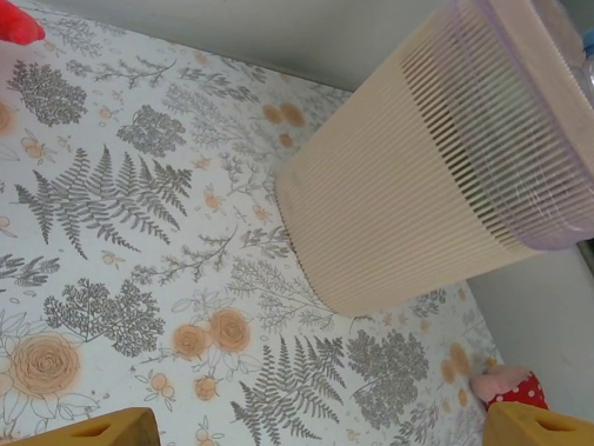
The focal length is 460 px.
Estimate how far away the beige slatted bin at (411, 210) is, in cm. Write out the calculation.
Actual span: about 20.5 cm
Edge pixels: (421, 25), (500, 266)
Span in the image = sqrt((500 - 421)^2 + (266 - 25)^2) = 254 px
Distance from the camera = focal length * actual span / span in the image = 460 * 20.5 / 254 = 37.1 cm
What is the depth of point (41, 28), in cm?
37.3
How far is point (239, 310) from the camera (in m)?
0.421
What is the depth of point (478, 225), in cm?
36.2
